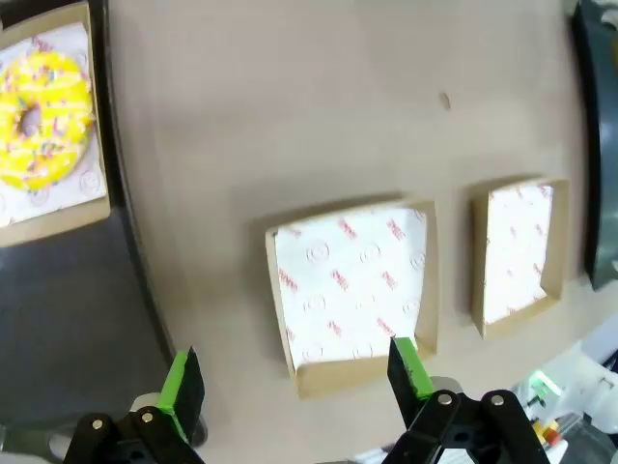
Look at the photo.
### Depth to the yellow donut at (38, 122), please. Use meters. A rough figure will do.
Approximately 0.18 meters.

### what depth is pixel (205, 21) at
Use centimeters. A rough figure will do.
Approximately 21 centimeters.

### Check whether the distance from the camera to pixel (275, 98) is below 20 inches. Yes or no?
Yes.

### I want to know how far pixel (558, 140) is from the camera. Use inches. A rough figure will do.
Approximately 12 inches.

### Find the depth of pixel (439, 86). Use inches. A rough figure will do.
Approximately 11 inches.

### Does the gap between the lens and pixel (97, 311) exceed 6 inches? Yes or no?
Yes.

